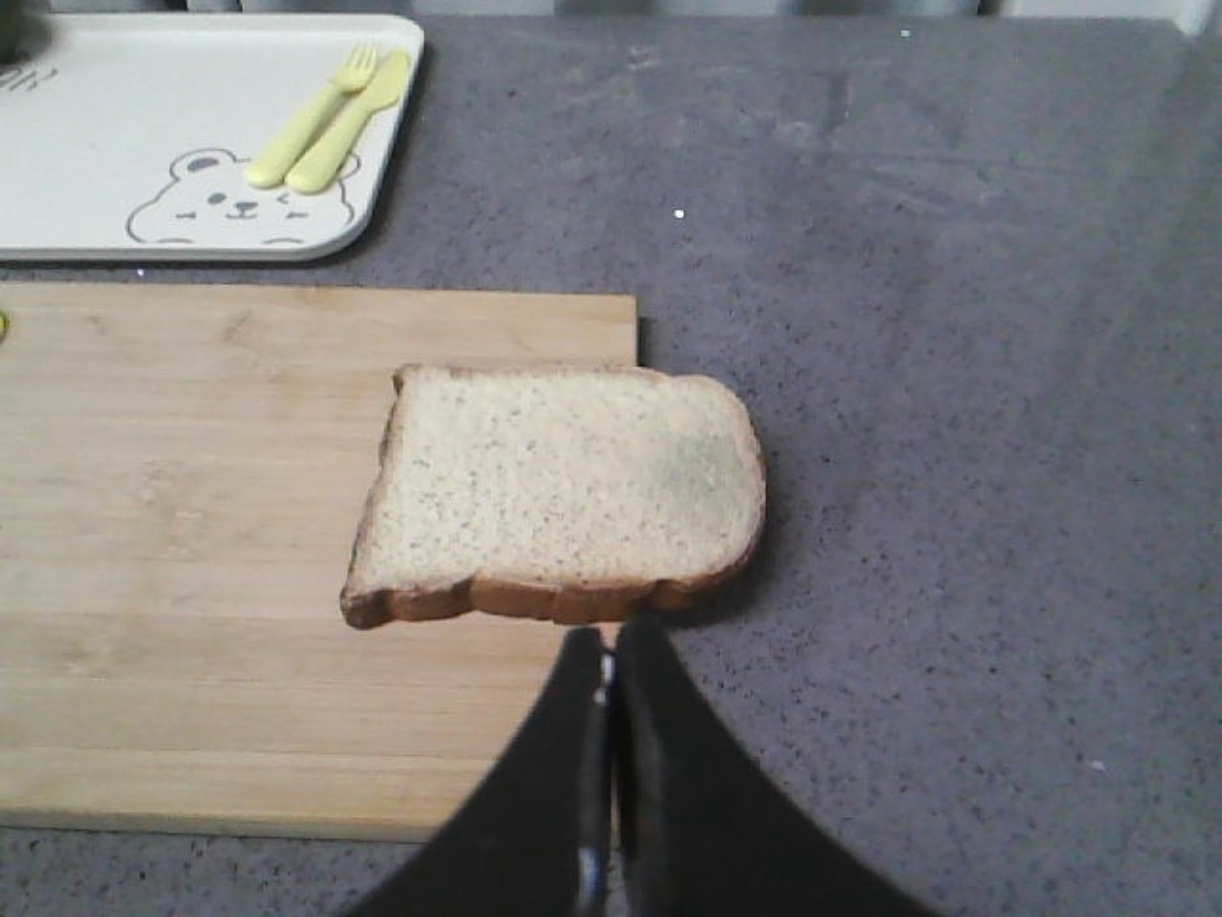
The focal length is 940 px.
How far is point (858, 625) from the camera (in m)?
0.325
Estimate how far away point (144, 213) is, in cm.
49.0
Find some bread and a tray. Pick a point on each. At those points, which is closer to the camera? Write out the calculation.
Bread: pixel (569, 495), depth ≈ 32.3 cm
Tray: pixel (134, 115), depth ≈ 56.0 cm
Depths: 32.3 < 56.0
Closer: bread
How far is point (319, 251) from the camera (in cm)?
45.8
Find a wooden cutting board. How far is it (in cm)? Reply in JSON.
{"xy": [193, 428], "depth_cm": 36.8}
